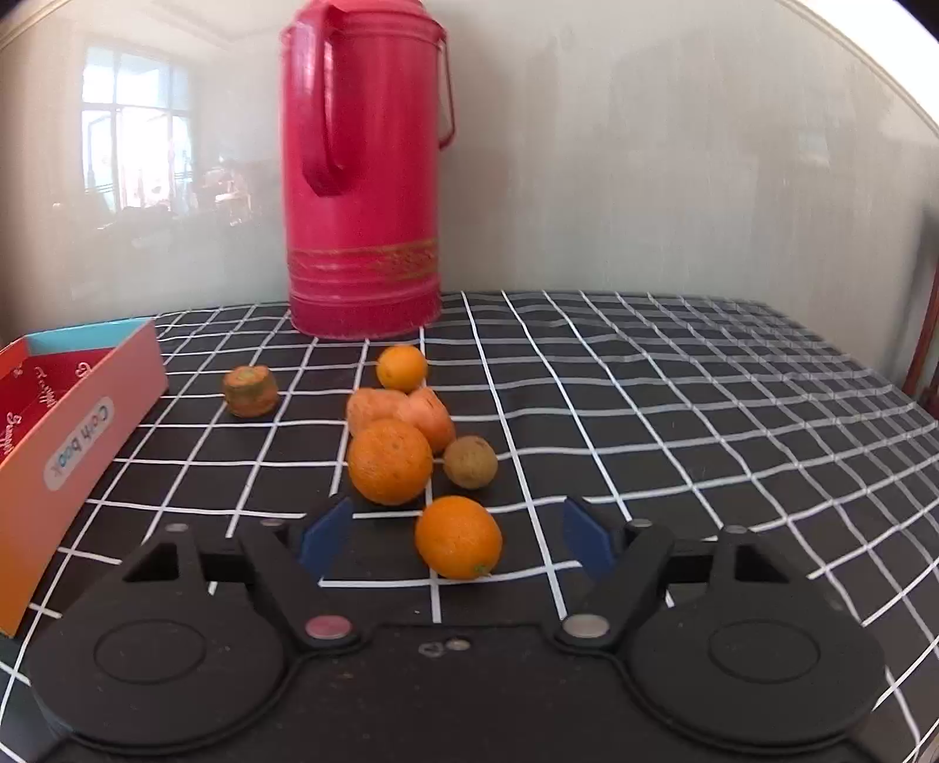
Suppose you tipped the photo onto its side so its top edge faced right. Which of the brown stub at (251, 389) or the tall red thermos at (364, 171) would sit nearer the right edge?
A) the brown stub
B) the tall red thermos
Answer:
B) the tall red thermos
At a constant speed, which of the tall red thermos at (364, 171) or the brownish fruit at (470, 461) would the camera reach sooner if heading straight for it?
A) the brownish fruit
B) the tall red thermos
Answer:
A) the brownish fruit
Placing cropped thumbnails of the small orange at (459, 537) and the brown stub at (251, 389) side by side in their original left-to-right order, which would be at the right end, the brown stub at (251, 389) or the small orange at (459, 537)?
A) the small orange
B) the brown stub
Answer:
A) the small orange
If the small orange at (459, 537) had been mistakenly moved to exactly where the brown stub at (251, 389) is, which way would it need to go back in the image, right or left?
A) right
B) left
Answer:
A) right
